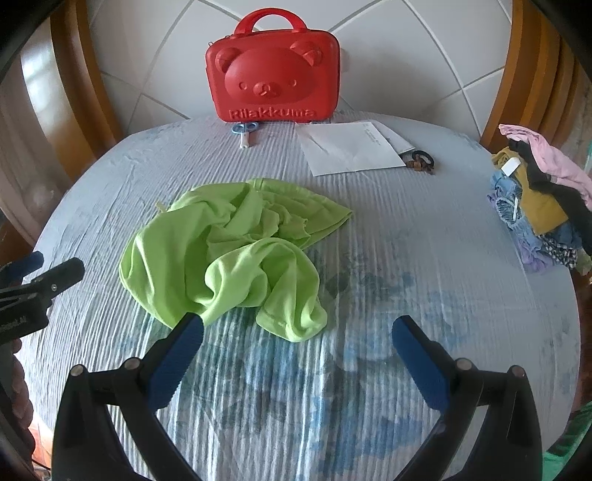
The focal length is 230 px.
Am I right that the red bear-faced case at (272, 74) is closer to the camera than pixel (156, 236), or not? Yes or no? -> no
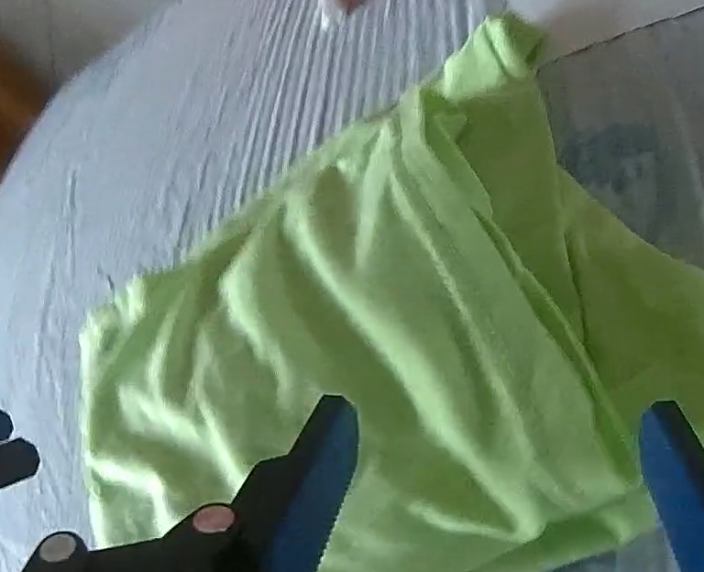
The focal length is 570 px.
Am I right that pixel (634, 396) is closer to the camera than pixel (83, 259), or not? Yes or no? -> yes
